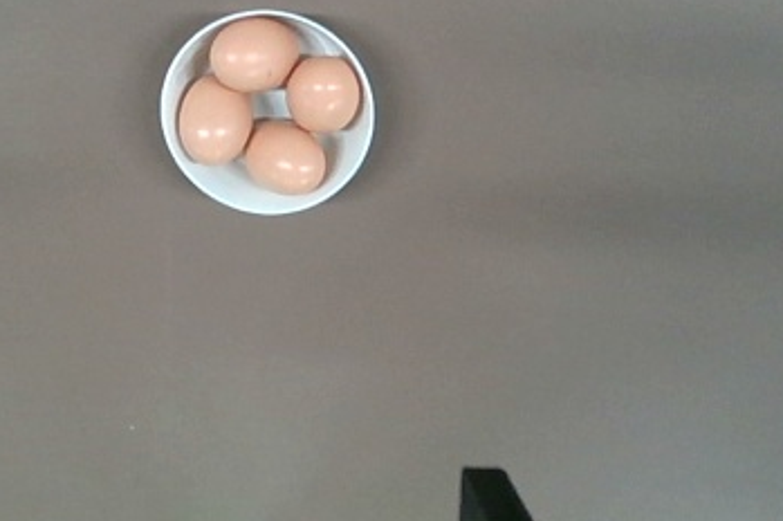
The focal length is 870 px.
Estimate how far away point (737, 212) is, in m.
0.531
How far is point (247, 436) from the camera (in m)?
0.627
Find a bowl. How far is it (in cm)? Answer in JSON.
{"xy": [227, 183], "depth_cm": 51.3}
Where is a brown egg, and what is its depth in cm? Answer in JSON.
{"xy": [252, 52], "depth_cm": 47.2}
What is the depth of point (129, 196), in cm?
56.5
